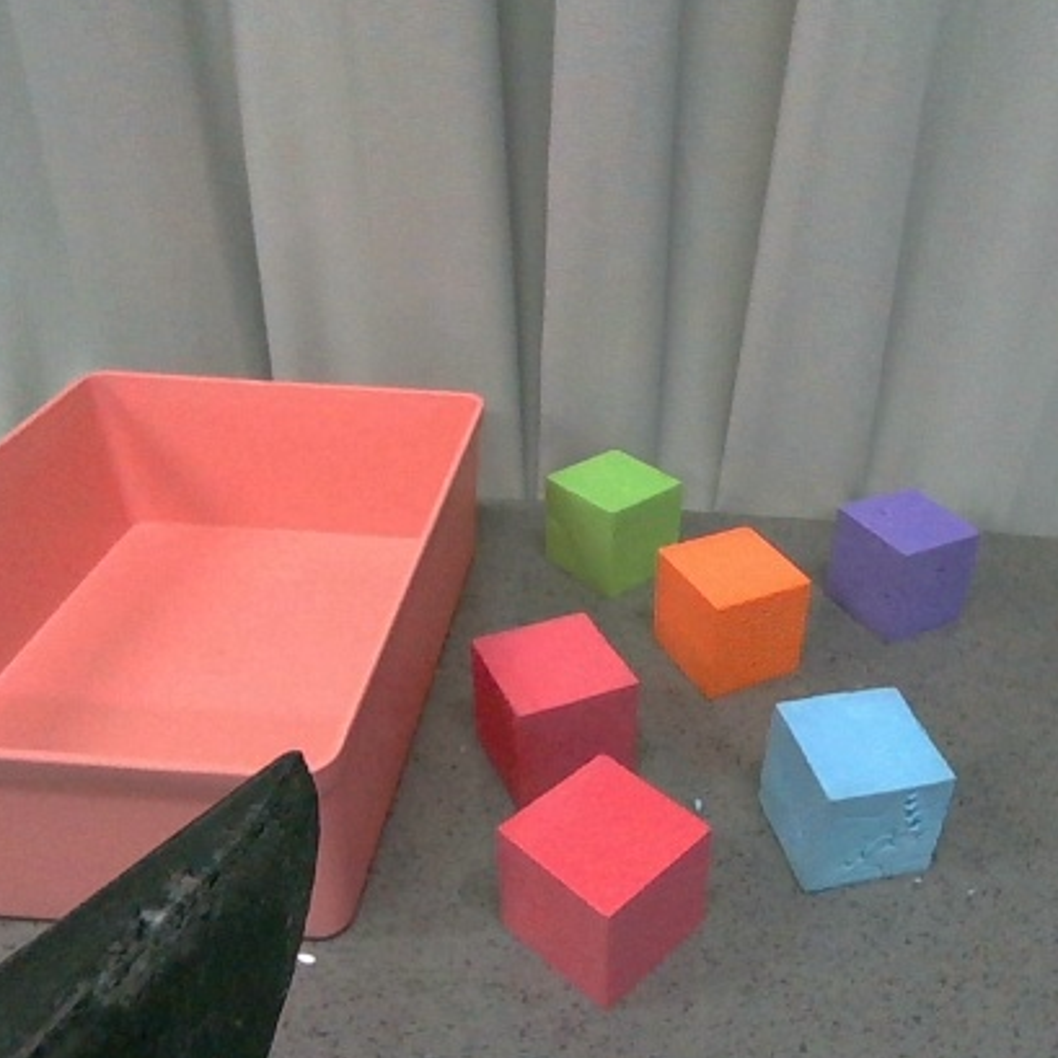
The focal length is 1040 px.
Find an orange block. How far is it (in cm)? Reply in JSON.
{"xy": [730, 604], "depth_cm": 52.7}
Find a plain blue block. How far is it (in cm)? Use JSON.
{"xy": [857, 782], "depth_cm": 42.2}
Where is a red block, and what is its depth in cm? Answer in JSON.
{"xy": [604, 862], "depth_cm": 38.1}
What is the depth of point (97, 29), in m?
0.577
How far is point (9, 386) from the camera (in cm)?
72.3
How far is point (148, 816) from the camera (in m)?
0.364
